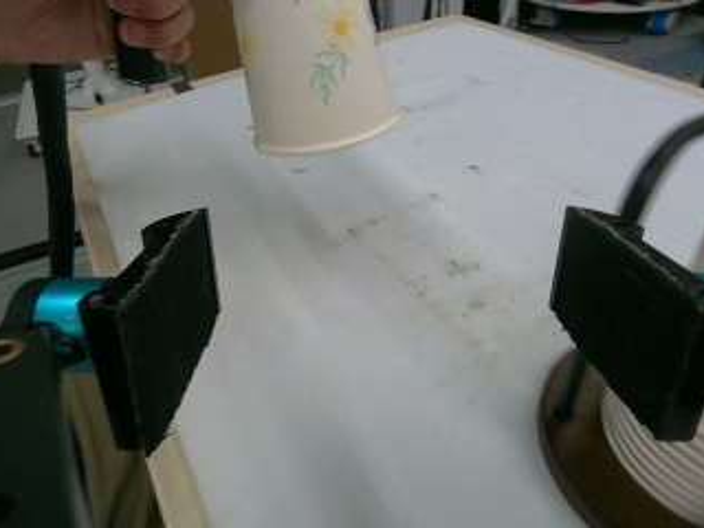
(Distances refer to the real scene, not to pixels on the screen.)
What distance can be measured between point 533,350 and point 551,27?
3036mm

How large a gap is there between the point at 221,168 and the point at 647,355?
1.185 feet

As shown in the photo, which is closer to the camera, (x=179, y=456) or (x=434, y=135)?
(x=179, y=456)

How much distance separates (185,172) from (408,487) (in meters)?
0.303

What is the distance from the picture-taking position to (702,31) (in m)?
2.518

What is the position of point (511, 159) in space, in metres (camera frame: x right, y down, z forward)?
(0.125, -0.082, 0.376)

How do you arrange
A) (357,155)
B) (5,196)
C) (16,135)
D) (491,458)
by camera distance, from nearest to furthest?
(491,458) < (357,155) < (5,196) < (16,135)

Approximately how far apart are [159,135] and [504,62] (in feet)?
1.231

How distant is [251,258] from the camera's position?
11.94 inches

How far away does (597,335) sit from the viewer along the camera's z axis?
9.4 centimetres

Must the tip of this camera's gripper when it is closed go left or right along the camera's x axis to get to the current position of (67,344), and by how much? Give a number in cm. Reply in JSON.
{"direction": "left", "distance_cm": 5.4}

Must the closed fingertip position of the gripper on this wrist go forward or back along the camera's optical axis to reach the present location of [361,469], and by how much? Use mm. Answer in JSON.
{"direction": "forward", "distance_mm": 85}

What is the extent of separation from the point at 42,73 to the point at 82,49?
0.115ft

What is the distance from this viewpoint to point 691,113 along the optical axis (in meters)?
0.415

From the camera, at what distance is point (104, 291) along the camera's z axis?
0.073 m

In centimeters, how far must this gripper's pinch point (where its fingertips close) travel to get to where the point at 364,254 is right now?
18.8

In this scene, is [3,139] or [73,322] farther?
[3,139]

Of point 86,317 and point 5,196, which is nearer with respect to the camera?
point 86,317

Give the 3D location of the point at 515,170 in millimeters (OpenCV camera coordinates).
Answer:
(124, -71, 363)

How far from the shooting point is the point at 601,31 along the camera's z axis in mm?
2624

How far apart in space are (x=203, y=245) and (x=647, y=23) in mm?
3301

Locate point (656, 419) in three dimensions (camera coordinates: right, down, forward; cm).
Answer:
(5.0, 2.5, 7.8)

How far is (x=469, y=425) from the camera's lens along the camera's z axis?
209 millimetres

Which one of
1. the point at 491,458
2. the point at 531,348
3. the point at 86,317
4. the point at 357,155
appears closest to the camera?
the point at 86,317

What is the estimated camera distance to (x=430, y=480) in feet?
0.632

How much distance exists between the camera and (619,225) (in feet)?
0.309

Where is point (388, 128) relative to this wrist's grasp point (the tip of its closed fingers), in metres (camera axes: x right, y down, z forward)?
(0.008, -0.065, 0.096)
